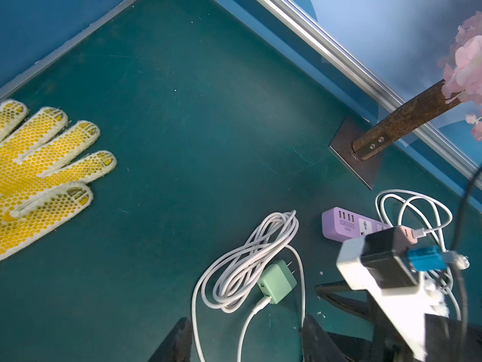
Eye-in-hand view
For a robot that picked up the purple power strip at column 346, row 225, which way would it carry it to reach the yellow dotted glove at column 18, row 192, left or right in the frame?

Left

What depth direction, closer to the camera or farther from it, takes the purple power strip at column 346, row 225 to the yellow dotted glove at column 18, row 192?

Closer

